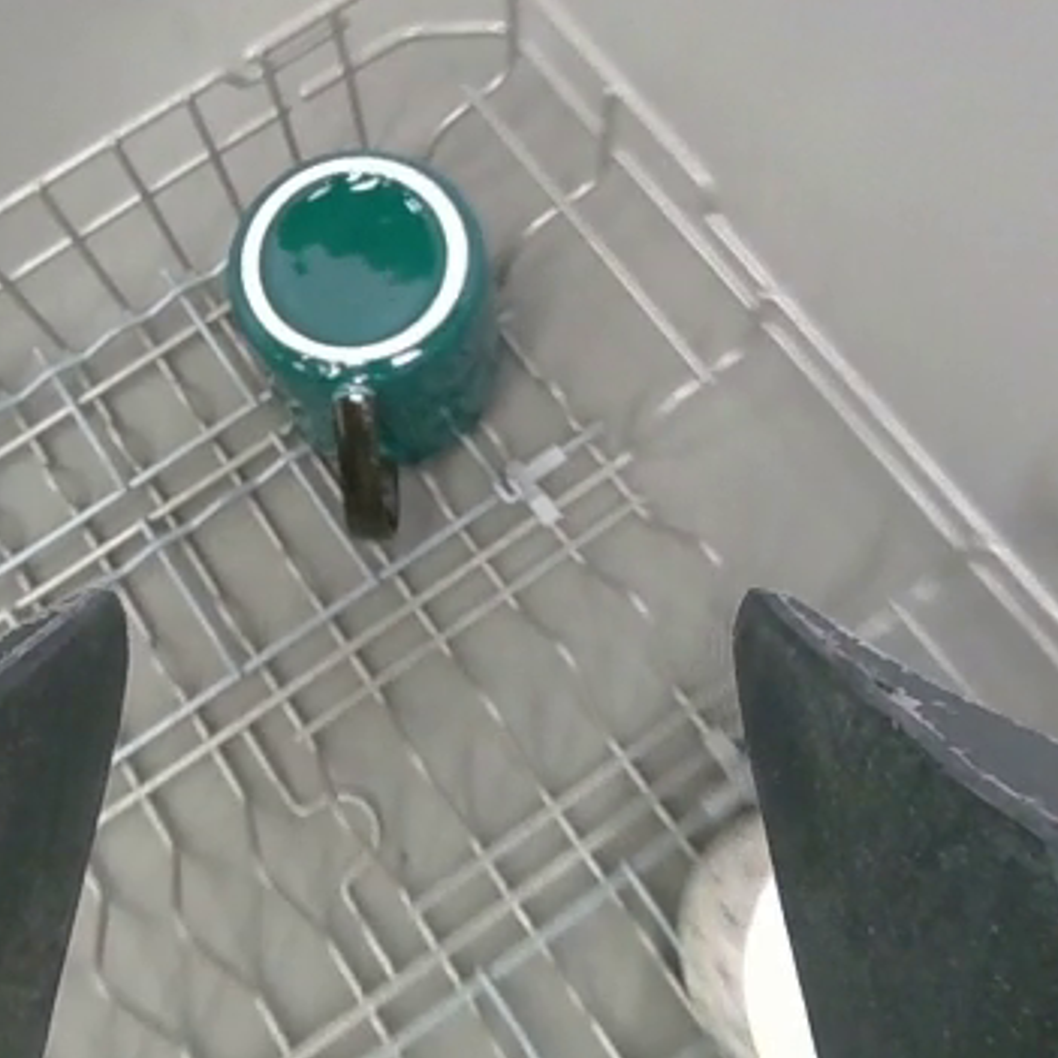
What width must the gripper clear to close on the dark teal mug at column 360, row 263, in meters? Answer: 0.08 m
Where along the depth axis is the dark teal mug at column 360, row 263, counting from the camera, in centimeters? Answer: 37 cm
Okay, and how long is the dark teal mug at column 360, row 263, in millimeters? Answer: 107 mm
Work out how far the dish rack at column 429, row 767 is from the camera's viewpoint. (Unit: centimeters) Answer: 41 cm
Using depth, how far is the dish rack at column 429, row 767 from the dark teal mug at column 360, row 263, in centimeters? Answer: 17 cm
